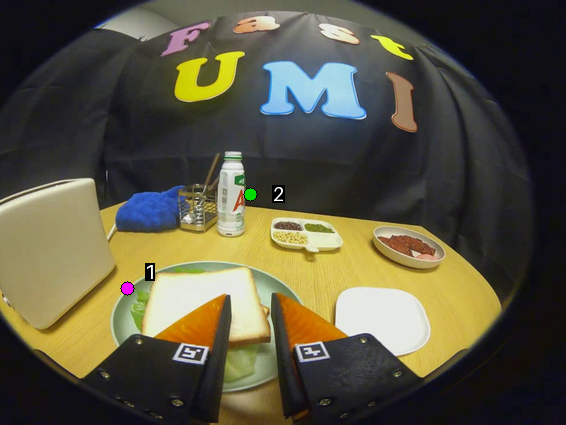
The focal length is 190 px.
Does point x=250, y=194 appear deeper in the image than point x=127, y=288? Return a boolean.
true
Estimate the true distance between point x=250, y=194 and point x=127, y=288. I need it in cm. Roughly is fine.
About 54 cm.
